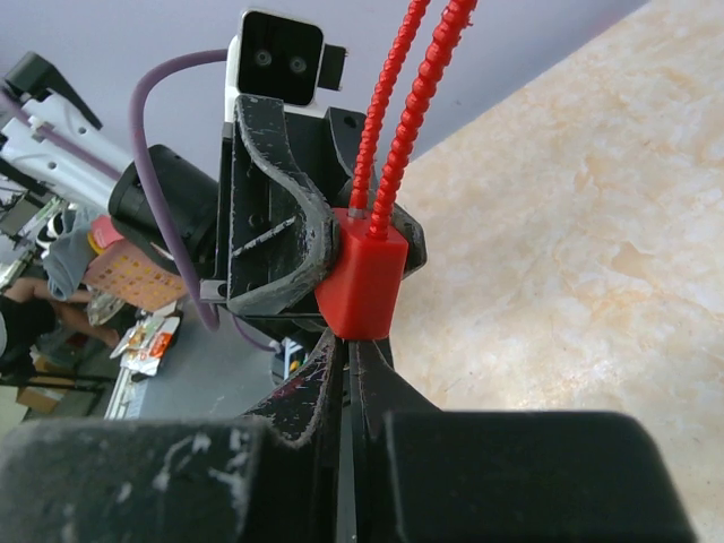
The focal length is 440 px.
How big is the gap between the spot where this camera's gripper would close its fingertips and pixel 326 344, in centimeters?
2.5

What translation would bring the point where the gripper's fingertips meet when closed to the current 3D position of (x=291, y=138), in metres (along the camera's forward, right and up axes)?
(0.064, -0.030, 0.086)

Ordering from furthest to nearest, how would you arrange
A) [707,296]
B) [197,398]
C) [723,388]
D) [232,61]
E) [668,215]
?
[197,398], [668,215], [707,296], [723,388], [232,61]

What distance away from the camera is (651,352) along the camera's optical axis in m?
0.327

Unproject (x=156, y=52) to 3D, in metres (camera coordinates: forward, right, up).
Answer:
(0.588, -0.275, 0.299)

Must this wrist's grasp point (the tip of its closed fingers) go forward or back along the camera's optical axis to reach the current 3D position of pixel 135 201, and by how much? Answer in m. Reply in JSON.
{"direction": "forward", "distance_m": 0.115}

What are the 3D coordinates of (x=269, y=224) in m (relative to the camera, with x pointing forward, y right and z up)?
(0.191, -0.040, 0.022)

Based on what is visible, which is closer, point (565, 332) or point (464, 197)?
point (565, 332)

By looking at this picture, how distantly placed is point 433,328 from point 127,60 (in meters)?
0.539

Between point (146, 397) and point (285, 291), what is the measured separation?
72.9cm

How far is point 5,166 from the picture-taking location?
14.06 inches

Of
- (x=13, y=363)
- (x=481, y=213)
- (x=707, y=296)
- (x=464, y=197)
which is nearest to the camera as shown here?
(x=707, y=296)

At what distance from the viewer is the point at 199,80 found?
617 millimetres

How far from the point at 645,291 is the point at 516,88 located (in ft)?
1.399

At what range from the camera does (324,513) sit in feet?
0.202

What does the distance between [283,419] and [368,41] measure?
0.630m

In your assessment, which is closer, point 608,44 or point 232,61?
point 232,61

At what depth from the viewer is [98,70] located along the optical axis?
1.969ft

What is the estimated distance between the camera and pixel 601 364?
34.4cm

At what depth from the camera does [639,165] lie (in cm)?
41.8

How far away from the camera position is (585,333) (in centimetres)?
36.5

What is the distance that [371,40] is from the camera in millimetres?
601

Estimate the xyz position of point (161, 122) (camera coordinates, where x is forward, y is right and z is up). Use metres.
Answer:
(0.659, -0.300, 0.228)

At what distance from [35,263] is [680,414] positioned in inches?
131.68

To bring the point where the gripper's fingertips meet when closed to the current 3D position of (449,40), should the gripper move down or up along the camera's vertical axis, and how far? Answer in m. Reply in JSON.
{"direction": "up", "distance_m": 0.068}

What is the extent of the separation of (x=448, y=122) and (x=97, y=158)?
514 millimetres
